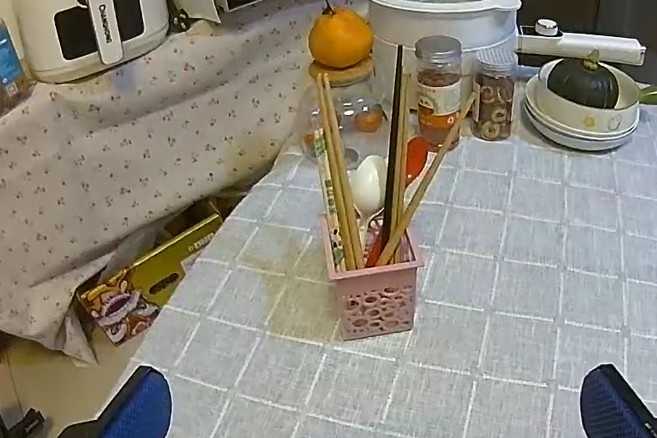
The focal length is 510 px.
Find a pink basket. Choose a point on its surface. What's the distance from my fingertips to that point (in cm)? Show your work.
Where the fingertips would meet: pixel (377, 364), depth ≈ 13.1 cm
Pink basket: pixel (376, 301), depth ≈ 43.7 cm
Ahead = object depth - fingertip depth = 43.7 - 13.1 = 30.6 cm
Right of the fingertips ≈ -0.1 cm
Down from the fingertips ≈ 2.5 cm
Total distance = √(ahead² + right² + down²) = √(30.6² + (-0.1)² + 2.5²) = 30.7 cm
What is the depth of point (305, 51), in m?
0.835
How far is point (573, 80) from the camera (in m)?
0.611
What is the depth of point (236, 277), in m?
0.535
